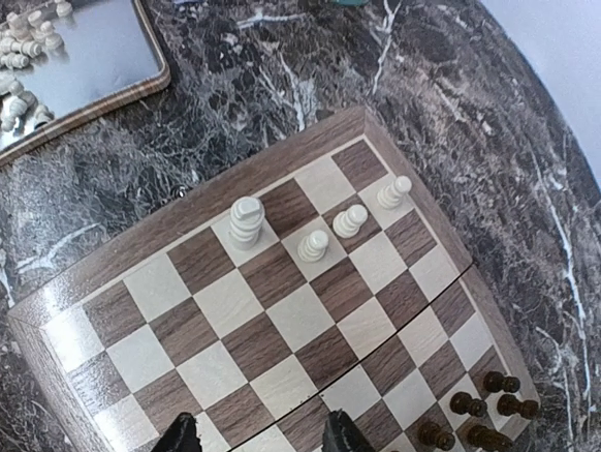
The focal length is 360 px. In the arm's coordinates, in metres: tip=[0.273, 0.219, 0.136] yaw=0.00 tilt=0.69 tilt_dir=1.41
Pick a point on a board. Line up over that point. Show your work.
Board: pixel (257, 340)
Going straight down, the gripper lands at: (240, 381)
Offset right in the picture ~ 0.010 m
Offset up in the picture ~ 0.024 m
Picture right, in the arm's axes = (cos(yaw), sin(yaw)) = (cos(0.00), sin(0.00)) = (1.000, 0.000)
Picture up, in the arm's axes = (-sin(yaw), cos(yaw)) = (0.000, 1.000)
Move = offset right * picture right + offset up * picture up = 0.010 * (1.000, 0.000) + 0.024 * (0.000, 1.000) = (0.010, 0.024) m
Target = tip + move = (0.273, 0.219) + (0.010, 0.024) = (0.283, 0.243) m
Length of the move = sqrt(0.010**2 + 0.024**2) = 0.026 m
Lined up already (within 0.02 m)? 0.026 >= 0.02, so no
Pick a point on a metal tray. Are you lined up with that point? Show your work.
Metal tray: pixel (111, 64)
Going straight down, the gripper lands at: (240, 381)
Offset right in the picture ~ -0.112 m
Offset up in the picture ~ 0.240 m
Picture right, in the arm's axes = (cos(yaw), sin(yaw)) = (cos(0.00), sin(0.00)) = (1.000, 0.000)
Picture up, in the arm's axes = (-sin(yaw), cos(yaw)) = (0.000, 1.000)
Move = offset right * picture right + offset up * picture up = -0.112 * (1.000, 0.000) + 0.240 * (0.000, 1.000) = (-0.112, 0.240) m
Target = tip + move = (0.273, 0.219) + (-0.112, 0.240) = (0.161, 0.459) m
Length of the move = sqrt((-0.112)**2 + 0.240**2) = 0.265 m
Lined up (within 0.02 m)? 0.265 >= 0.02, so no
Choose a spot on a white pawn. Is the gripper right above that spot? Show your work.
White pawn: pixel (390, 196)
Going straight down, the gripper lands at: (240, 381)
Offset right in the picture ~ 0.094 m
Offset up in the picture ~ 0.111 m
Picture right, in the arm's axes = (cos(yaw), sin(yaw)) = (cos(0.00), sin(0.00)) = (1.000, 0.000)
Picture up, in the arm's axes = (-sin(yaw), cos(yaw)) = (0.000, 1.000)
Move = offset right * picture right + offset up * picture up = 0.094 * (1.000, 0.000) + 0.111 * (0.000, 1.000) = (0.094, 0.111) m
Target = tip + move = (0.273, 0.219) + (0.094, 0.111) = (0.367, 0.330) m
Length of the move = sqrt(0.094**2 + 0.111**2) = 0.145 m
Lined up (within 0.02 m)? 0.145 >= 0.02, so no
